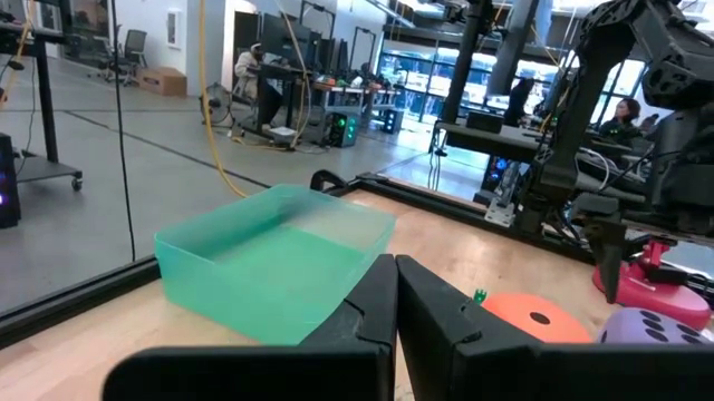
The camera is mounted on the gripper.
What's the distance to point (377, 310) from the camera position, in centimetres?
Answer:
Approx. 7.0 cm
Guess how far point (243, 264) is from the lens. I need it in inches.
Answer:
Approx. 17.2 in
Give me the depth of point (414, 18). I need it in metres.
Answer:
Approx. 4.785 m
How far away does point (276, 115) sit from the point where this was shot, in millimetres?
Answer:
Approx. 4653 mm
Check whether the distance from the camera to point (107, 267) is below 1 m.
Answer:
No
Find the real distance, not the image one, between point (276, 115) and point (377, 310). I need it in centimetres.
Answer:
Approx. 485.4 cm
